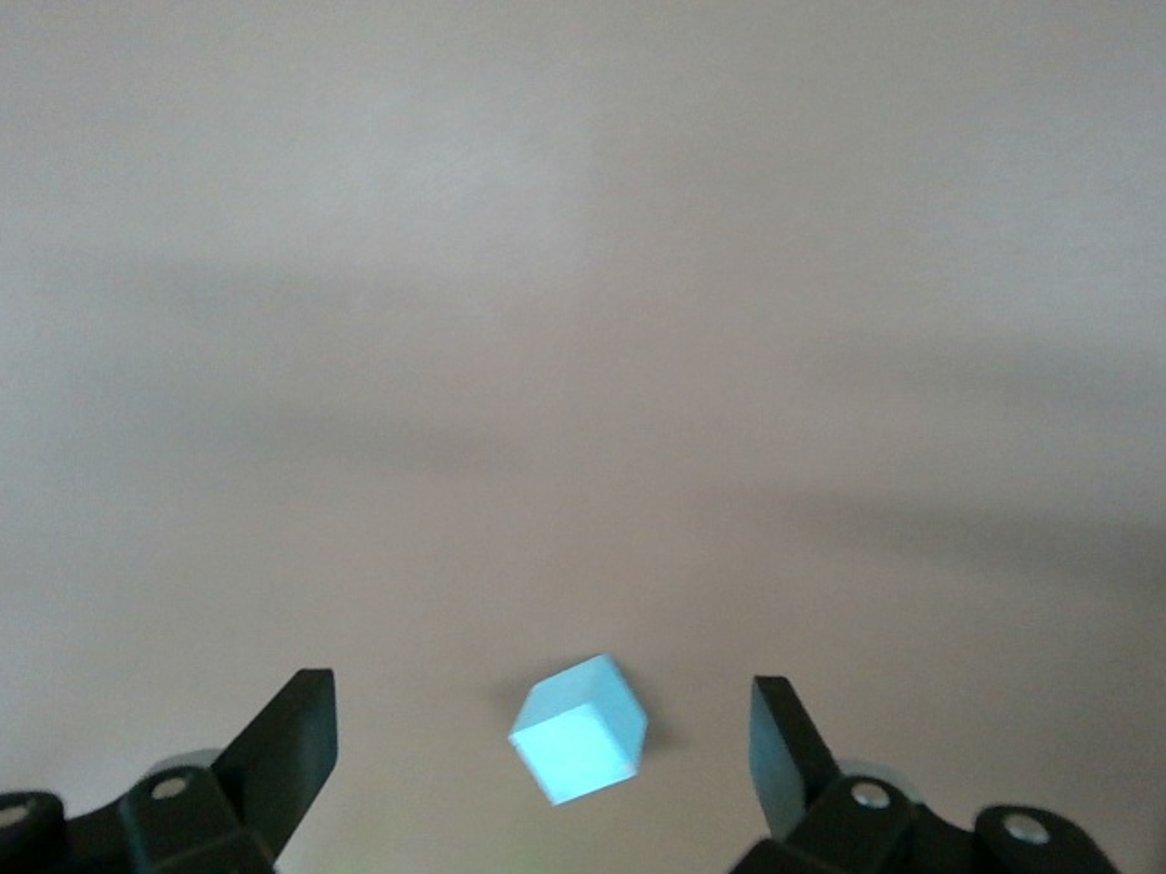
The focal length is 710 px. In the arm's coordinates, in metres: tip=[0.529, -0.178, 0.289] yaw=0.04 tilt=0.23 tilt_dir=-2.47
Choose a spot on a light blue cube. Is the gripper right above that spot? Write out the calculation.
Light blue cube: pixel (578, 731)
Going straight down, the gripper lands at: (659, 439)
Offset right in the picture ≈ -0.046 m
Offset up in the picture ≈ -0.178 m
Picture right, in the arm's axes = (cos(yaw), sin(yaw)) = (cos(0.04), sin(0.04)) = (0.999, 0.040)
Picture up, in the arm's axes = (-sin(yaw), cos(yaw)) = (-0.040, 0.999)
Move = offset right · picture right + offset up · picture up = -0.046 · (0.999, 0.040) + (-0.178) · (-0.040, 0.999) = (-0.039, -0.180) m
New position = tip + move = (0.529, -0.178) + (-0.039, -0.180) = (0.490, -0.358) m
Distance to move = √((-0.039)² + (-0.180)²) = 0.184 m
Lined up (within 0.02 m)? 0.184 ≥ 0.02, so no
